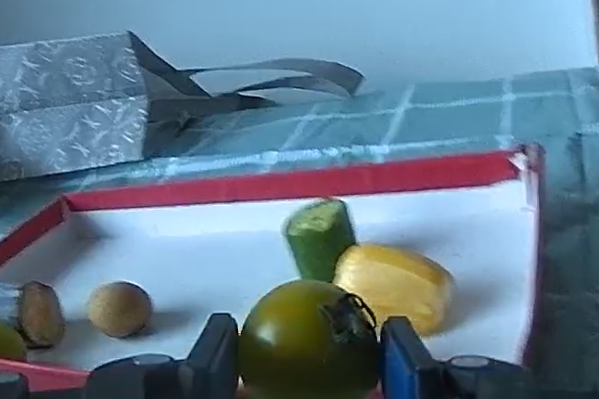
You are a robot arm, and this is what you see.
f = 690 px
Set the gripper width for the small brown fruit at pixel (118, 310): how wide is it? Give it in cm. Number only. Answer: 2.9
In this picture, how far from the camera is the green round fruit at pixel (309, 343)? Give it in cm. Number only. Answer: 12.5
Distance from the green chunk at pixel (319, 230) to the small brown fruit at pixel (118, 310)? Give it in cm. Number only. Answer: 10.4
